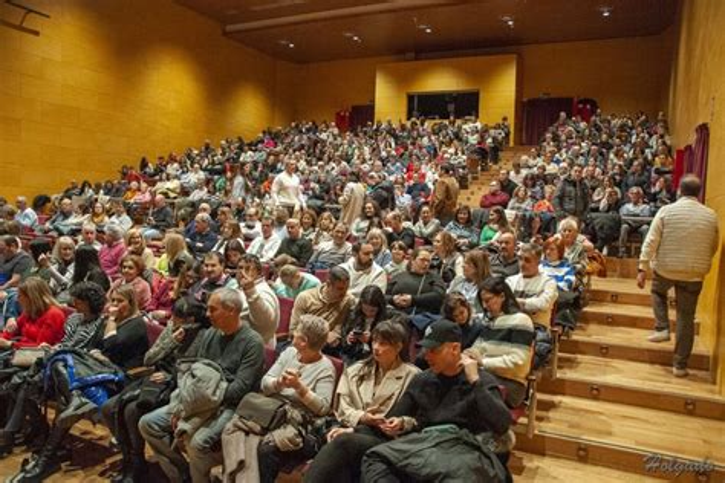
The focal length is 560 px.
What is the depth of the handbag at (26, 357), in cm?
318.2
